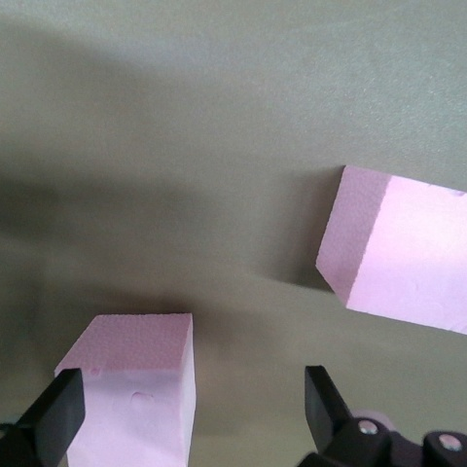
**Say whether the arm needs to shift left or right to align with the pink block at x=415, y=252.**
right

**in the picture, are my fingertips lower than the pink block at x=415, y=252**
yes

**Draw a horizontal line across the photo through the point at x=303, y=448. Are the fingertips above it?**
yes

